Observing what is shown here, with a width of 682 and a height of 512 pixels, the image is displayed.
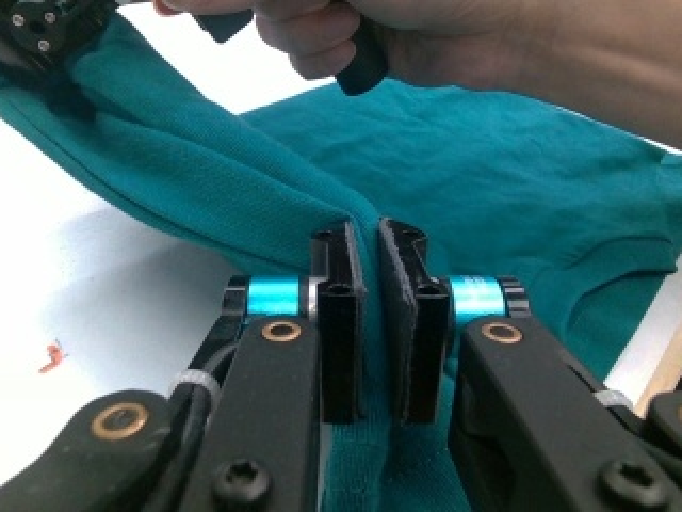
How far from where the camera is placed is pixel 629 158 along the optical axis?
287 millimetres

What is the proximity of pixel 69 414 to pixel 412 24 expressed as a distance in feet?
0.60

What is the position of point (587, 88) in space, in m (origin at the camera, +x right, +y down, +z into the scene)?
(0.101, -0.069, 0.192)

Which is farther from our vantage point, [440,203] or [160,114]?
[440,203]

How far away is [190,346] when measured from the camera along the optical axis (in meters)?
0.16

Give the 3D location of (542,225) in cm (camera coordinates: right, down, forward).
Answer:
(9.7, -1.5, 22.6)

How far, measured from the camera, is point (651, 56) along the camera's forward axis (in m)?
0.18

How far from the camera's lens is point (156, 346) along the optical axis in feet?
0.53

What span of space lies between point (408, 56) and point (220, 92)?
169mm

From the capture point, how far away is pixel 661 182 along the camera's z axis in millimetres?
279

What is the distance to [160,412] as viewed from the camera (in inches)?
2.26

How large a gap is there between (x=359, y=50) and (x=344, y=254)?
5.34 inches

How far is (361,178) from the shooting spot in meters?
0.24

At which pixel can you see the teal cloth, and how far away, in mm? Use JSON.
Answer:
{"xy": [512, 169], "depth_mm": 262}

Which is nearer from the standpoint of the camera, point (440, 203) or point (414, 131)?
point (440, 203)

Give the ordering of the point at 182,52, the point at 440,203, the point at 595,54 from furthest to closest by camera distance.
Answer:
the point at 182,52 > the point at 440,203 > the point at 595,54

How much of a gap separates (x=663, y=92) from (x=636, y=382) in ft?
0.37

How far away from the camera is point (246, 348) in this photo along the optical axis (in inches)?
2.68
